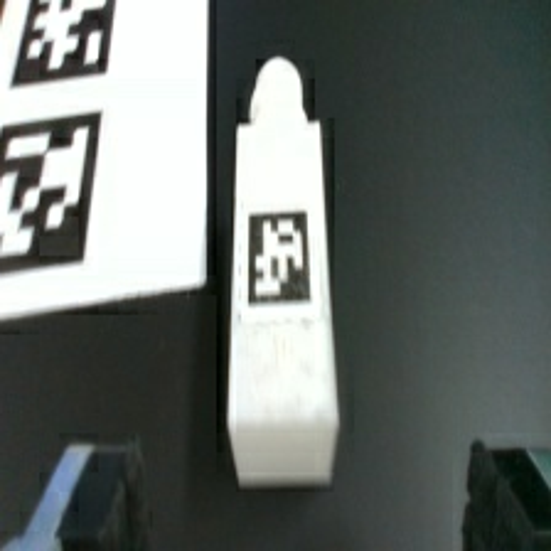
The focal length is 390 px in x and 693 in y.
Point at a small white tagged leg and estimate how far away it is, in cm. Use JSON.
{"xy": [281, 399], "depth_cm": 10.9}
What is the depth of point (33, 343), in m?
0.150
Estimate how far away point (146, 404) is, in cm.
14.2
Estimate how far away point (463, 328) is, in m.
0.150
